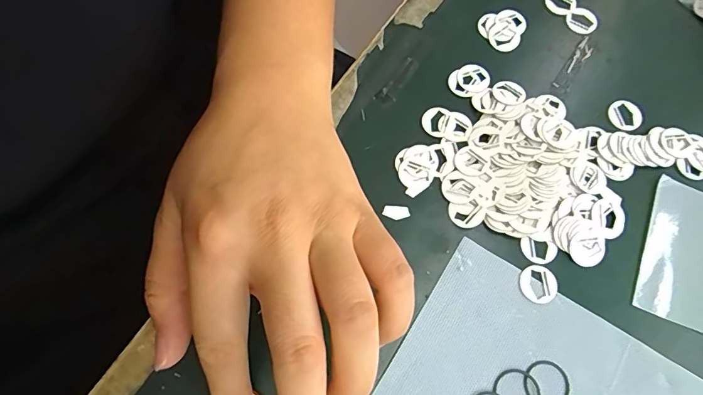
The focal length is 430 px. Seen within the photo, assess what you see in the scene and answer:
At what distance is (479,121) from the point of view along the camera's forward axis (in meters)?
0.235

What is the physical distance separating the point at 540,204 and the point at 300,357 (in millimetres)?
146

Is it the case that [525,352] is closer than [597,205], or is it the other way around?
[525,352]

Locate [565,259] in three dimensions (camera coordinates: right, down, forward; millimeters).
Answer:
(107, 31, 216)

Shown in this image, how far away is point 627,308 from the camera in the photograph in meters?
0.211

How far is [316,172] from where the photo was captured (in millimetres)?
173

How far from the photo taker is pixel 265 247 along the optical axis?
149mm

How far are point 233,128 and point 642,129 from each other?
0.711 ft

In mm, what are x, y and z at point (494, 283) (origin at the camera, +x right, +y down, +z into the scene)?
(70, 42, 213)

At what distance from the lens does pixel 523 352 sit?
202 mm

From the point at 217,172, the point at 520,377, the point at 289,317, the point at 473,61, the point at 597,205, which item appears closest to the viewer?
the point at 289,317

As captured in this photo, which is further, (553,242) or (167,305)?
(553,242)

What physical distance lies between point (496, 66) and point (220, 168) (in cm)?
16.9

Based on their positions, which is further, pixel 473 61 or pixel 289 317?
pixel 473 61

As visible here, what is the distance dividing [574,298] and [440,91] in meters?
0.128

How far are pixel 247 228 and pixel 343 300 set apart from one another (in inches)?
1.64

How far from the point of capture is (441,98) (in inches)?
9.51

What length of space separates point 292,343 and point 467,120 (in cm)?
15.6

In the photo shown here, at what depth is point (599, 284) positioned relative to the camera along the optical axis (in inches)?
8.39

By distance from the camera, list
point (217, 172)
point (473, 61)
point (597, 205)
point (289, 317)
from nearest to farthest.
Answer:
point (289, 317), point (217, 172), point (597, 205), point (473, 61)

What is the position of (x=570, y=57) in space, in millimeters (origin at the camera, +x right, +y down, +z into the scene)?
(127, -81, 253)

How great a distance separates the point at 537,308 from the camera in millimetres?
209

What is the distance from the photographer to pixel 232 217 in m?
0.151
